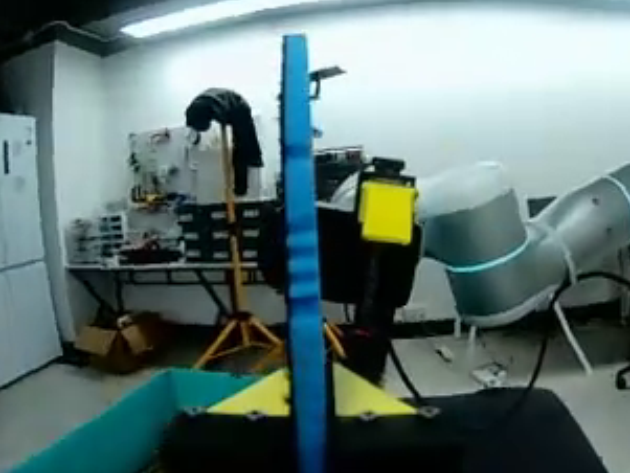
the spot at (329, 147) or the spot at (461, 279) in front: spot at (461, 279)
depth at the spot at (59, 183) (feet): 9.6
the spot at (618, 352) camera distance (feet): 7.4
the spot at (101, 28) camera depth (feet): 10.2
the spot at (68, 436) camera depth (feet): 1.5
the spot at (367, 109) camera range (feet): 9.7
